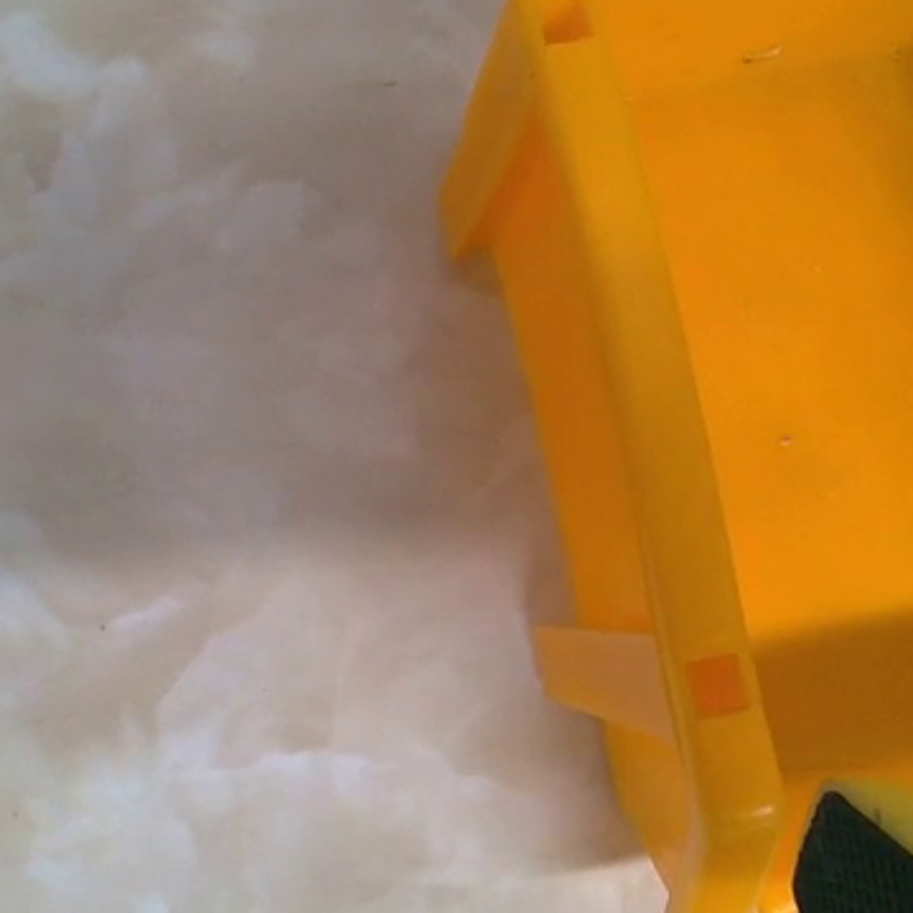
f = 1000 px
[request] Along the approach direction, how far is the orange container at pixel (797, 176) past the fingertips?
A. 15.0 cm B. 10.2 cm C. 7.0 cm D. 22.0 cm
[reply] A
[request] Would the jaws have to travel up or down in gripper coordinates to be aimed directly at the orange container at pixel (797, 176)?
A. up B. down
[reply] A
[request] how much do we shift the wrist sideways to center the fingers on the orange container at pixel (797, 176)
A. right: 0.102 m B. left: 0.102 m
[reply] A
